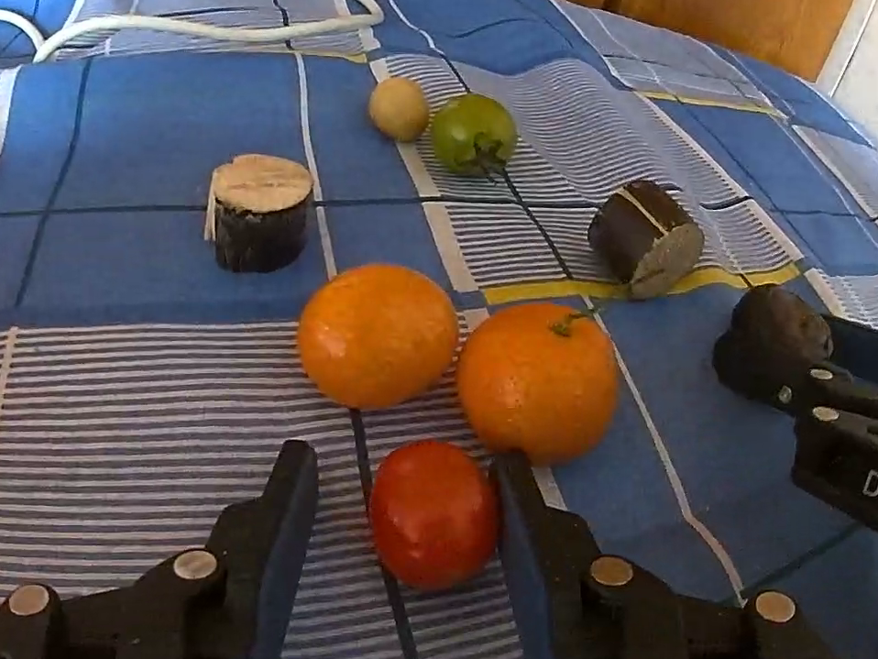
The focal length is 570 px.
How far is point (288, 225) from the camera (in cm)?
15.3
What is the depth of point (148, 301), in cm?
14.5
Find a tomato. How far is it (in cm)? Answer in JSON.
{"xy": [433, 507], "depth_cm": 9.9}
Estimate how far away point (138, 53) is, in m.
0.216
